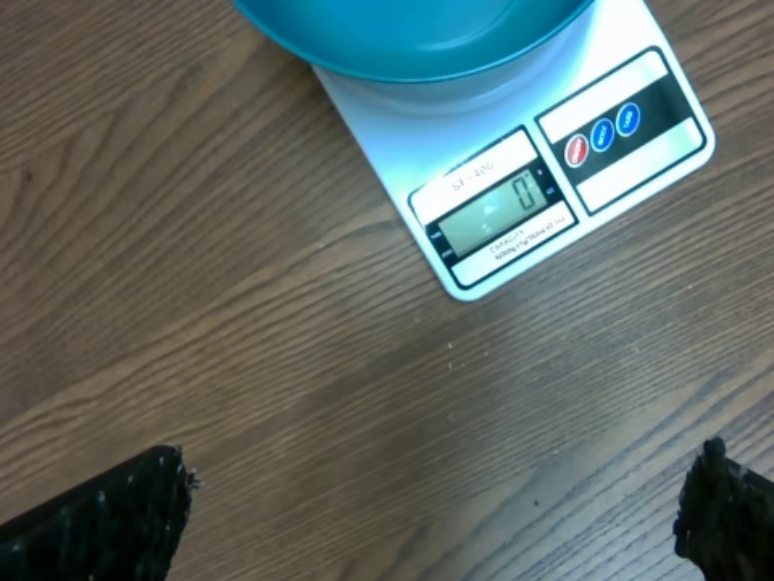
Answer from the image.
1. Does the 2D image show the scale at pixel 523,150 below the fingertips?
No.
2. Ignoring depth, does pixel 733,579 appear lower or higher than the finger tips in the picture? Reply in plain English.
In the picture, pixel 733,579 appears lower than the finger tips.
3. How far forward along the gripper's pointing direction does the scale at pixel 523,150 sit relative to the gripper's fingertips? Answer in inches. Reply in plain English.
The approach depth from the fingertips to the scale at pixel 523,150 is about 7.4 in.
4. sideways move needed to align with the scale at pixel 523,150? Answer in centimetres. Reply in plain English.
Taken left-right from the claw, the scale at pixel 523,150 is located 3.9 cm to the right.
